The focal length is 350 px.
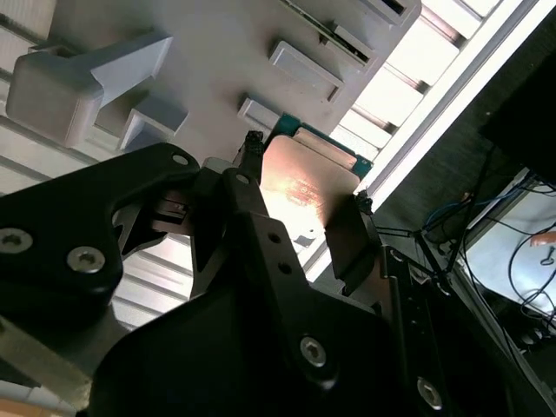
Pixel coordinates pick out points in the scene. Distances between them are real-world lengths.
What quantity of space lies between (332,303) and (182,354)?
39mm

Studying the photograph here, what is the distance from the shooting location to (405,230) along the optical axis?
126.8cm

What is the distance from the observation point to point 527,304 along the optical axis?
145.0 cm

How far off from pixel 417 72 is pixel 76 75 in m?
0.238

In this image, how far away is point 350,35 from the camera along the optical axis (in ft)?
0.745

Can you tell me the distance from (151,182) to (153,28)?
20.4cm

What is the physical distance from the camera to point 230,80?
0.265 m

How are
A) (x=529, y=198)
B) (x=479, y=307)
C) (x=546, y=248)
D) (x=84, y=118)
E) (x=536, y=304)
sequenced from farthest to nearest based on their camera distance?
1. (x=536, y=304)
2. (x=546, y=248)
3. (x=529, y=198)
4. (x=479, y=307)
5. (x=84, y=118)

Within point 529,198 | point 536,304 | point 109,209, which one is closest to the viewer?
point 109,209

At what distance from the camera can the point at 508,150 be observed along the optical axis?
103.4 cm

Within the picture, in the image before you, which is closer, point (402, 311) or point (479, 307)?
point (402, 311)

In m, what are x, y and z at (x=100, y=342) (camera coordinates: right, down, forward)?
(-0.032, 0.025, 0.062)

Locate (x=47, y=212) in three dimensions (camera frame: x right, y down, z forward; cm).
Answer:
(-4.6, 0.1, 6.8)

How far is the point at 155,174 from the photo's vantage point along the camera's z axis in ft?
0.312

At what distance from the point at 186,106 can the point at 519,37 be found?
0.260 meters

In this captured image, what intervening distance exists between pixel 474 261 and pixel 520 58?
0.717m

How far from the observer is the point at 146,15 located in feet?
0.791

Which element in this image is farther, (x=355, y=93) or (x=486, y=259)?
(x=486, y=259)

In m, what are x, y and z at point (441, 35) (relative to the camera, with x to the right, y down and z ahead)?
(0.124, -0.129, 0.255)

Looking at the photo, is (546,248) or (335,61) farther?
(546,248)

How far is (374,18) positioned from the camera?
241 mm

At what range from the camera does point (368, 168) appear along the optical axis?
14.3 cm

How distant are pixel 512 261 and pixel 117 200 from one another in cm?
157.0
